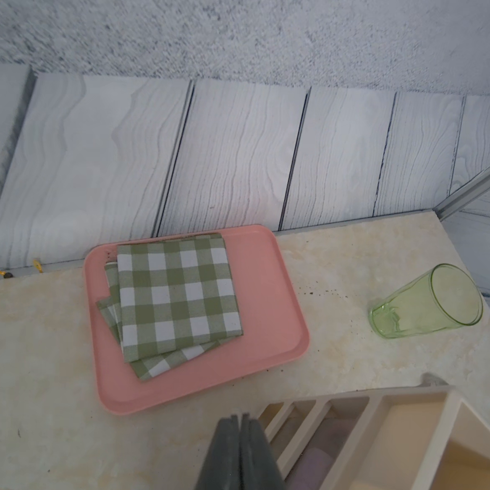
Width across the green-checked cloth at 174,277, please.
15.7 centimeters

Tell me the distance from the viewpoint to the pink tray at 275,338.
42.5 centimeters

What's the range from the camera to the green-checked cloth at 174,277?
40.5 centimeters

